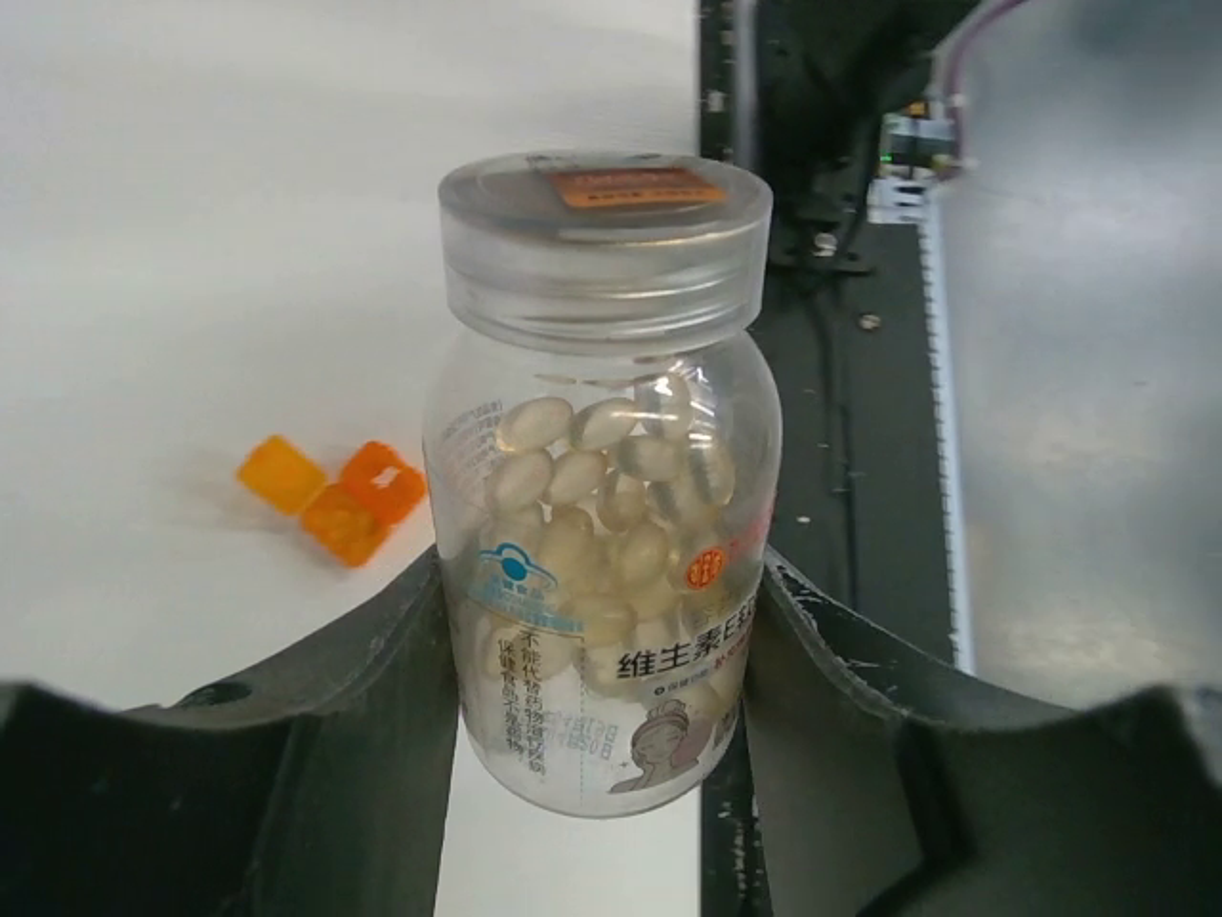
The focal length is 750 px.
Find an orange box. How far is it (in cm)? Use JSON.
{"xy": [375, 476], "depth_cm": 37.6}
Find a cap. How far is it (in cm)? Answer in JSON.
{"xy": [579, 253], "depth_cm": 7.8}
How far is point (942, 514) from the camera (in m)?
0.434
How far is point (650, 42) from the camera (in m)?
0.476
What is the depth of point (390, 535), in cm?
39.1
